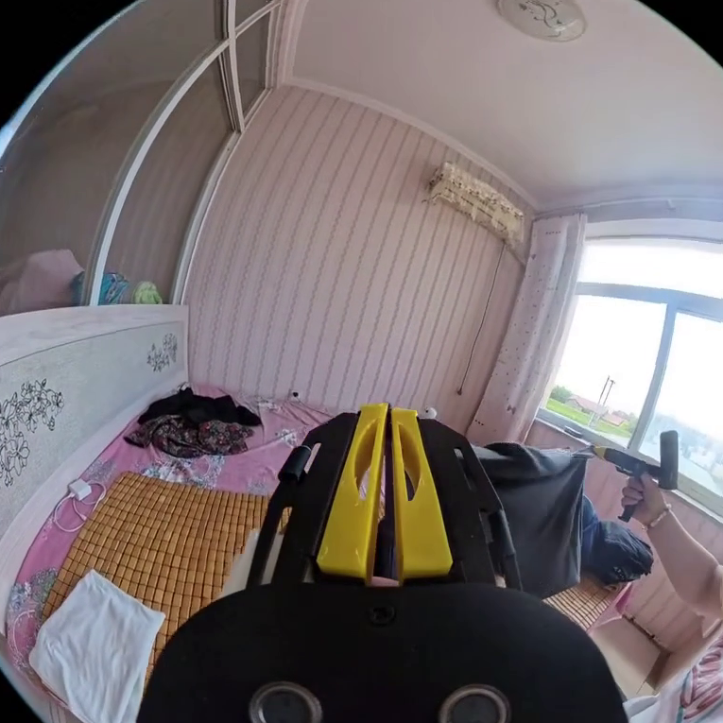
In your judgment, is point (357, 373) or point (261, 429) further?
point (357, 373)

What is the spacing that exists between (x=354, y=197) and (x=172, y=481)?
2009mm

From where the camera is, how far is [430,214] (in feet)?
6.393

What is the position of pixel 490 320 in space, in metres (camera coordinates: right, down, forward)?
(1.183, -0.411, 2.301)

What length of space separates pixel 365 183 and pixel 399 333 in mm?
1192

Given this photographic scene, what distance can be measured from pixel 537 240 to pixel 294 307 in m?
2.323

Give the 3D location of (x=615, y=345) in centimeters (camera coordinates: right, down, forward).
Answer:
(205.8, -22.8, 155.7)

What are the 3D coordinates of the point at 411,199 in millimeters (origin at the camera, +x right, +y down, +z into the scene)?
(354, -1282, 1890)

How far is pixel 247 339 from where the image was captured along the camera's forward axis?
1839 millimetres

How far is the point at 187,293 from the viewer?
65.46 inches

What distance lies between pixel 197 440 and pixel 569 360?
109.50 inches

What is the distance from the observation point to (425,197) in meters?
1.910

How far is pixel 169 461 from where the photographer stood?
0.858 m

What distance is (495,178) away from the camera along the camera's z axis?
1996 mm

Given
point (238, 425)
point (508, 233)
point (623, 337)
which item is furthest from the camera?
point (508, 233)

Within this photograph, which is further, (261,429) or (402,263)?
(402,263)

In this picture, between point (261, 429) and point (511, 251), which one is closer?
point (261, 429)

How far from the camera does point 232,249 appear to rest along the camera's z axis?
1686 millimetres

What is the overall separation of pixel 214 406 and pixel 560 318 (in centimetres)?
259.7

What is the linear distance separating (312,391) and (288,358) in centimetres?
31.4

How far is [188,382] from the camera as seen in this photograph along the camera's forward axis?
1773 millimetres

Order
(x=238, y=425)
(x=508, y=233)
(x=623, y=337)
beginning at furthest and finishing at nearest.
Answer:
(x=508, y=233) > (x=623, y=337) > (x=238, y=425)

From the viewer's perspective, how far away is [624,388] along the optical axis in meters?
1.428
